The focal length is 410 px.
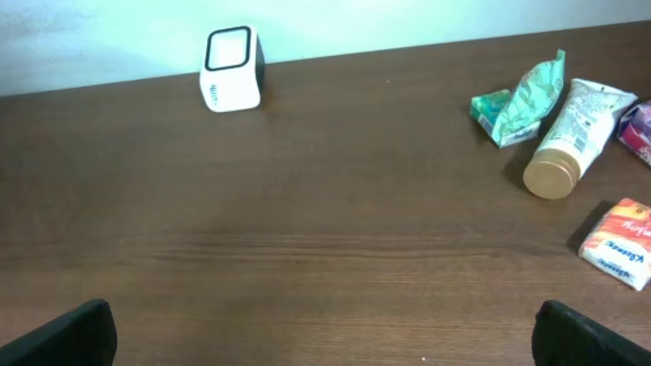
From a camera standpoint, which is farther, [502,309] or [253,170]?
[253,170]

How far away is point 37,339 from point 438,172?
468mm

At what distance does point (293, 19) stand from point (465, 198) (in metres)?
0.427

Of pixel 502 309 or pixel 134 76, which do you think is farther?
pixel 134 76

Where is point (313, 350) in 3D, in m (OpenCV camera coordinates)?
(-0.011, 0.151, 0.377)

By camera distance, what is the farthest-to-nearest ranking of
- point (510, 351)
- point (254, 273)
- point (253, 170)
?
1. point (253, 170)
2. point (254, 273)
3. point (510, 351)

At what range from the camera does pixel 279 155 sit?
56.9 cm

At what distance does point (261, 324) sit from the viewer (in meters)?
0.402

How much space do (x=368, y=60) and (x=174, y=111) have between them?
0.340 m

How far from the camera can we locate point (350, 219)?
1.550ft

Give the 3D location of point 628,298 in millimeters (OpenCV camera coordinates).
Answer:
(264, 100, 363)

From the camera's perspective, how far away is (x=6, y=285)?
48.8cm

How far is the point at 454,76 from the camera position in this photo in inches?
24.76

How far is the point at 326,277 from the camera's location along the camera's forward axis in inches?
16.74

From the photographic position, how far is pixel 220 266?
0.457 m

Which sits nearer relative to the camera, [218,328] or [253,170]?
[218,328]

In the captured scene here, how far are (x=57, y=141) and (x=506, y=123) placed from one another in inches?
27.54

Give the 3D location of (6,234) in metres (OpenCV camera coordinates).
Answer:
(-0.433, 0.070, 0.550)

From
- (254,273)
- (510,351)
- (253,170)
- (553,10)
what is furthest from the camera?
(553,10)

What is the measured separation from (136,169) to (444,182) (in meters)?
0.434

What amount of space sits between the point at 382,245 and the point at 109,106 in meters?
0.585

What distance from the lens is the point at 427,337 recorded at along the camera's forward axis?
0.368m

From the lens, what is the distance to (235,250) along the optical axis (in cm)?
46.7
